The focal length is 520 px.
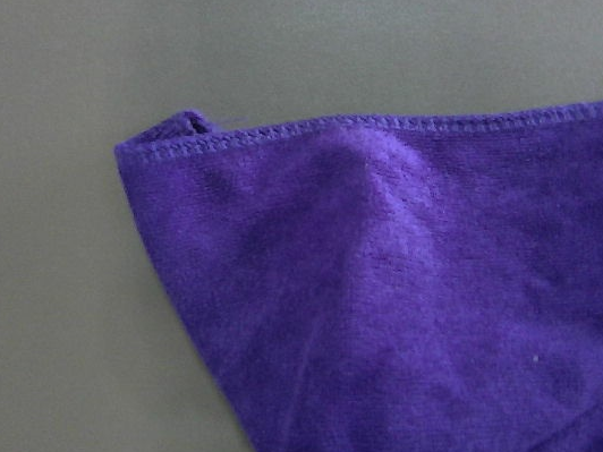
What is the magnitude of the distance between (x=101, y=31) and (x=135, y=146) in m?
0.047

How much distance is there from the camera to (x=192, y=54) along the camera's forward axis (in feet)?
0.587

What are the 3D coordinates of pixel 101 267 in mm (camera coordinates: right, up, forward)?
(-69, -14, 183)

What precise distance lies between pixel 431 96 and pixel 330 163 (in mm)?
43

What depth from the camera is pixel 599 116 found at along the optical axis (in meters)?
0.166

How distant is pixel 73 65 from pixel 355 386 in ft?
0.465

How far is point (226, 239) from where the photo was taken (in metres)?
0.170

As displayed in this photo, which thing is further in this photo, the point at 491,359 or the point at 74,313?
the point at 74,313

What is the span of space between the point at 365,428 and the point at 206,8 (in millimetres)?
144

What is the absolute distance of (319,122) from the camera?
169 millimetres

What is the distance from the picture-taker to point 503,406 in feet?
0.504

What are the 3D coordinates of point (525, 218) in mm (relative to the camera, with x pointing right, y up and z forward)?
(73, 3, 168)

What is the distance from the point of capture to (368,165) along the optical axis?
0.162m

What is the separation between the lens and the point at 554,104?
0.560 feet

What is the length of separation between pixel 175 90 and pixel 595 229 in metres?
0.147

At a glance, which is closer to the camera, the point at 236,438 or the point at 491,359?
the point at 491,359

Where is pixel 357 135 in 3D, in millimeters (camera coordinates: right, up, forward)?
(18, 29, 167)

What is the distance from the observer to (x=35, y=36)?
0.600 feet

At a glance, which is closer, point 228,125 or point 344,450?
point 344,450

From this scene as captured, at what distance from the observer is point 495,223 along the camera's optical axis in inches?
6.62

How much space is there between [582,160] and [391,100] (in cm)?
6.5
